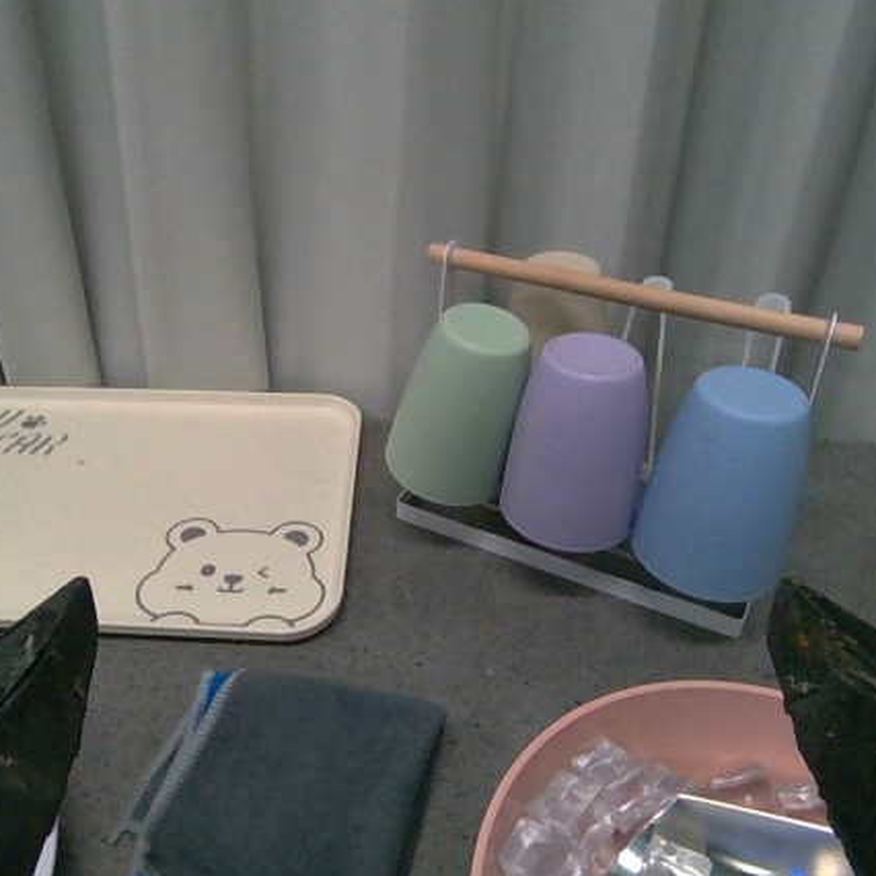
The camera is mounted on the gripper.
Query: What distance along the pointing axis separates the jaws from the rack at (646, 290)?
Result: 388 mm
Query: how far left-right is the rack at (646, 290) relative to the hand
Result: 170 mm right
